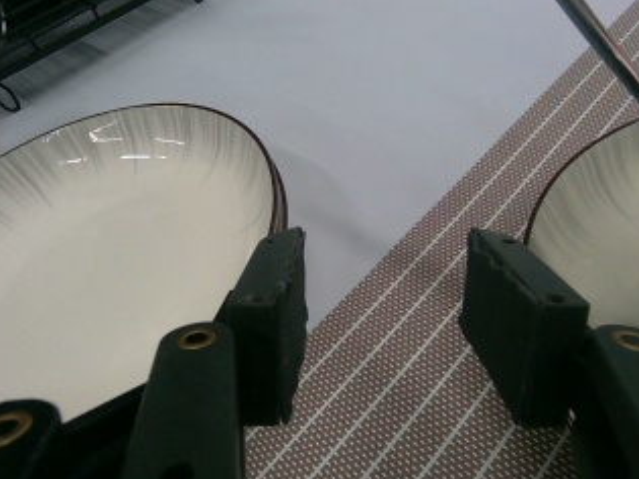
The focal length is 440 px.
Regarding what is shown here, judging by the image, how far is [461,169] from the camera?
208 mm

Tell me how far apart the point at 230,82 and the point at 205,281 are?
0.585 feet

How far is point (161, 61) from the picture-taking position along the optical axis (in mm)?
354

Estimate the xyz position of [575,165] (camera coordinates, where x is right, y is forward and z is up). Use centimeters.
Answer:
(9.3, 15.3, 2.7)

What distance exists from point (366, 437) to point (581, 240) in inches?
4.04

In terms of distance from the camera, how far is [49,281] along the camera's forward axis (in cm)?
20.7

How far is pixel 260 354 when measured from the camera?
0.250ft

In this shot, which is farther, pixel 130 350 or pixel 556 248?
pixel 130 350

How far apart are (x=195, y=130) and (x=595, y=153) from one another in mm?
178

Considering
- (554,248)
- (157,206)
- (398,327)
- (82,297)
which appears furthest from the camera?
(157,206)

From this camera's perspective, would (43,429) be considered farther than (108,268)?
No

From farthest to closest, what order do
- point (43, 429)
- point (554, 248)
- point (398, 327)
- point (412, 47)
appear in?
point (412, 47), point (398, 327), point (554, 248), point (43, 429)

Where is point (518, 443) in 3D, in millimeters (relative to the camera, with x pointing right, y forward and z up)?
(61, 130, -62)

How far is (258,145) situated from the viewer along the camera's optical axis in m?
0.189

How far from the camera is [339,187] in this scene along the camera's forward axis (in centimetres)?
21.9

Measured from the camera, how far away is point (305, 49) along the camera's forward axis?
0.316 m

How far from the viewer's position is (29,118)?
0.342 meters

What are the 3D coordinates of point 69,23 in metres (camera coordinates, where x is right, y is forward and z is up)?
(-0.204, 0.372, 0.178)

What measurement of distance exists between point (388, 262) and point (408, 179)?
5.0 centimetres

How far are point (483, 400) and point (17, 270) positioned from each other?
21.2 cm

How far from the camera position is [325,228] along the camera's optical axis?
0.672ft

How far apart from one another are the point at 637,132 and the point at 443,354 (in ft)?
0.364
